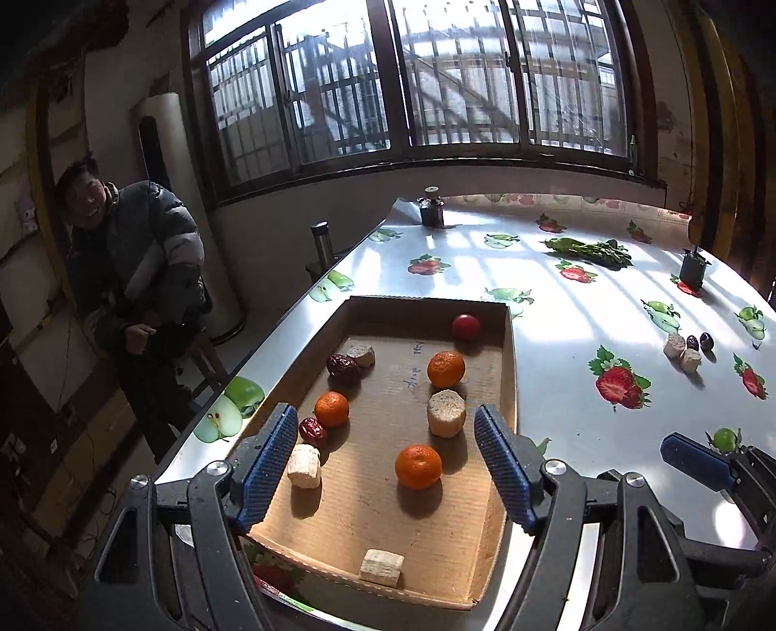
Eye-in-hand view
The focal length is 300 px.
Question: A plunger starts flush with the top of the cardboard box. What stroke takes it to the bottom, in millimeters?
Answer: 29

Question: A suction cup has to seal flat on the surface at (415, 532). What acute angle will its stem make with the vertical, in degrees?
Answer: 1

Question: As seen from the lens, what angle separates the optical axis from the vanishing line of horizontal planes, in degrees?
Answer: 33

